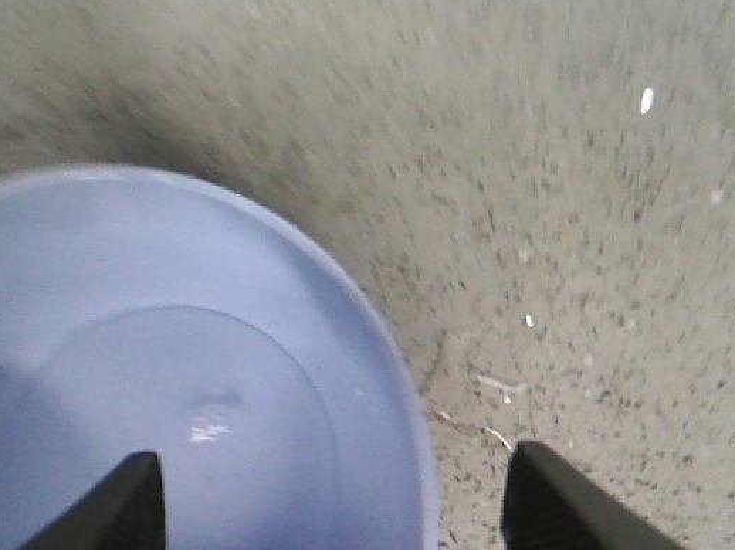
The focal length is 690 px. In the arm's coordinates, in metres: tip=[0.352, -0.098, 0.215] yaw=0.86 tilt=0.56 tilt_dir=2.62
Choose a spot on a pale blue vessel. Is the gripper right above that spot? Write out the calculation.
Pale blue vessel: at (94, 451)
Going straight down, the gripper lands at: (370, 476)
Gap right in the image ≈ -0.085 m
Gap up in the image ≈ 0.008 m
Image right, in the arm's axes = (cos(yaw), sin(yaw)) = (cos(0.86), sin(0.86)) = (0.652, 0.758)
Image up, in the arm's axes = (-sin(yaw), cos(yaw)) = (-0.758, 0.652)
Move = gap right * image right + gap up * image up = -0.085 * (0.652, 0.758) + 0.008 * (-0.758, 0.652) = (-0.061, -0.059) m
Goal = tip + move = (0.352, -0.098) + (-0.061, -0.059) = (0.291, -0.157) m
Distance to move = sqrt((-0.061)^2 + (-0.059)^2) = 0.085 m
Lined up (within 0.02 m)? 0.085 >= 0.02, so no
